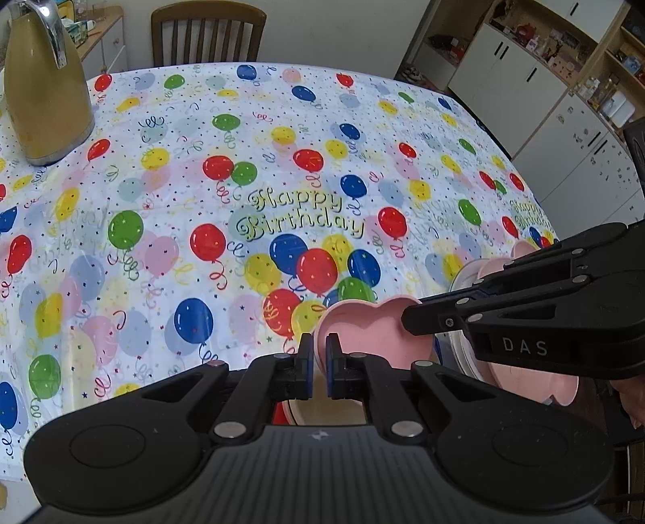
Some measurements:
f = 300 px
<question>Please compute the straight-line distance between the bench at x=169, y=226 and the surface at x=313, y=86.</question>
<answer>41.4 centimetres</answer>
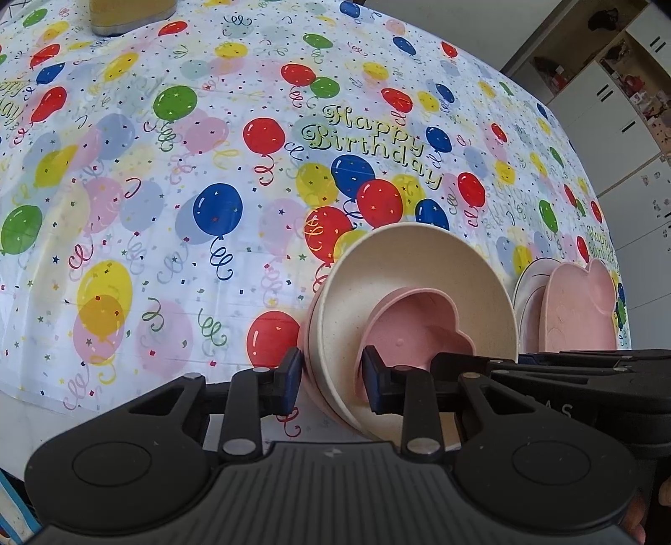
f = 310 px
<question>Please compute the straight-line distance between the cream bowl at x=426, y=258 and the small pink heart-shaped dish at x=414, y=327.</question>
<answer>3.7 centimetres</answer>
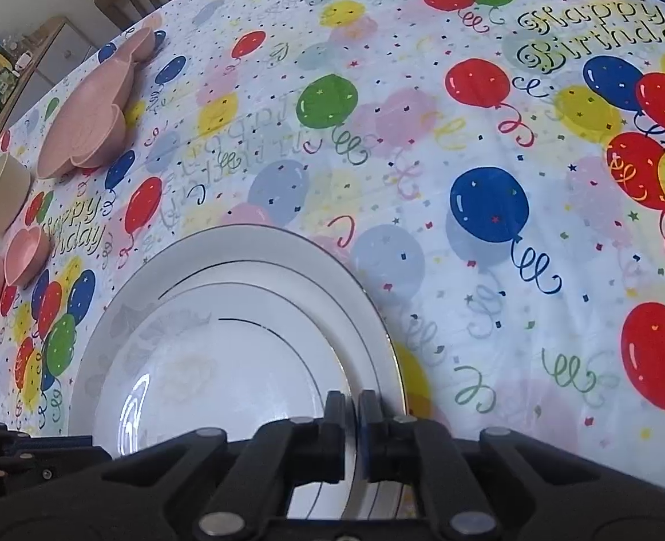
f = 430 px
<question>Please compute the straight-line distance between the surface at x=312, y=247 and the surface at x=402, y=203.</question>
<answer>7.0 centimetres</answer>
